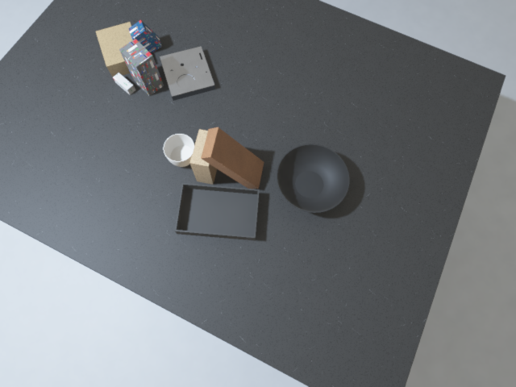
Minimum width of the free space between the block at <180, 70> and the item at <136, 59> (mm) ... 14
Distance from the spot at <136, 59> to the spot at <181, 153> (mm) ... 276
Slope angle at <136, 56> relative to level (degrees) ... 0
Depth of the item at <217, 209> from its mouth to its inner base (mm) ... 33
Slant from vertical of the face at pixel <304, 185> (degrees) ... 90
